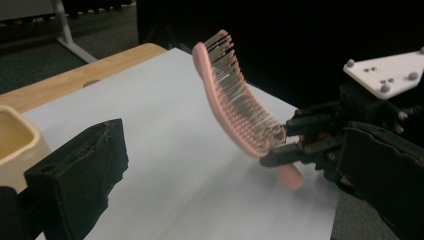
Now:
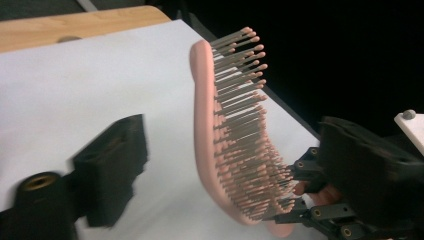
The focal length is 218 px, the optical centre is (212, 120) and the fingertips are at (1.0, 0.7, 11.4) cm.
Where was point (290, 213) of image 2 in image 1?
[288, 154]
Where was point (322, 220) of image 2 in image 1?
[313, 153]
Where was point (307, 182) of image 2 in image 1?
[302, 136]
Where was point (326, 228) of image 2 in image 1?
[317, 158]
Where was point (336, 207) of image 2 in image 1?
[324, 142]
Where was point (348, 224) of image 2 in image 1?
[334, 151]
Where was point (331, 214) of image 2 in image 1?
[320, 147]
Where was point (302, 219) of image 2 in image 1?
[299, 157]
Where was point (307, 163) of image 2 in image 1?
[296, 121]
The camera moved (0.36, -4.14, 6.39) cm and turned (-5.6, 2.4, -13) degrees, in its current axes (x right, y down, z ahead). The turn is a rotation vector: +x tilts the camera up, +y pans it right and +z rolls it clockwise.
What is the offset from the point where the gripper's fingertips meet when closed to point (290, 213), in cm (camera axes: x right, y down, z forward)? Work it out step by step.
Match in image 1: (288, 154)
Lens distortion: small
Corrected for the turn = (288, 154) rotated by (5.6, -2.4, 13) degrees = (270, 147)
Parallax in y = 147 - 213 = -66 px
Pixels from centre = 147 - 120 = 27 px
Depth = (focal length × move down - pixels from centre × move ahead) / parallax = (218 × (-4.14) - 27 × 6.39) / (-66) = (-902.52 - 172.53) / (-66) = -1075.05 / (-66) = 16.3 cm
Right of the camera ≈ 6.0 cm
Down from the camera ≈ 7.1 cm
Offset = (right, down, depth) - fingertips = (6.0, 7.1, 16.3) - (1.0, 0.7, 11.4) = (5.0, 6.4, 4.9) cm
If I closed now, would that point be between the fingertips? no
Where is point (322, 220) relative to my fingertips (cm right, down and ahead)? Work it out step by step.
Match in image 1: (313, 153)
Lens distortion: small
Corrected for the turn = (313, 153) rotated by (5.6, -2.4, 13) degrees = (294, 151)
Parallax in y = 151 - 220 = -69 px
Pixels from centre = 151 - 120 = 31 px
Depth = (focal length × move down - pixels from centre × move ahead) / parallax = (218 × (-4.14) - 31 × 6.39) / (-69) = (-902.52 - 198.09) / (-69) = -1100.61 / (-69) = 16.0 cm
Right of the camera ≈ 8.3 cm
Down from the camera ≈ 7.4 cm
Offset = (right, down, depth) - fingertips = (8.3, 7.4, 16.0) - (1.0, 0.7, 11.4) = (7.3, 6.7, 4.6) cm
If I closed now, would that point be between the fingertips? no
